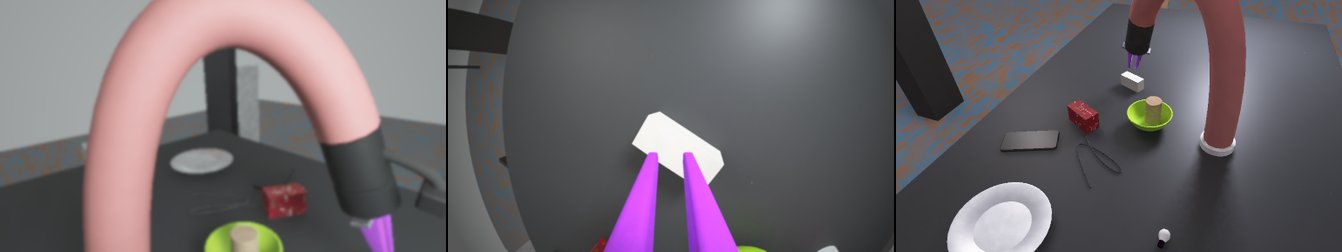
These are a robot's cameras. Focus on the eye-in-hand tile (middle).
### distance from camera to the block at 675,143? No need to be exact.
Approximately 15 centimeters.

### Tell me how far into the scene the spot at pixel 553,44 sits, measured from the camera. No need to be exact.
20 centimeters from the camera.

### Compute the depth of the spot at pixel 722,36 in camera coordinates. No need to be exact.
It's 16 centimeters away.

### Depth of the spot at pixel 822,27 from the viewer? No need to be exact.
Its depth is about 13 centimeters.

### How much distance lies between the spot at pixel 612,101 and the block at 675,143, point to point? No need to be exact.
~10 centimeters

### Would the spot at pixel 595,17 be more than 40 centimeters from the camera in this shot? (yes/no)
No.

### what is distance of the spot at pixel 810,77 to the camera
No need to be exact.
The depth is 15 centimeters.

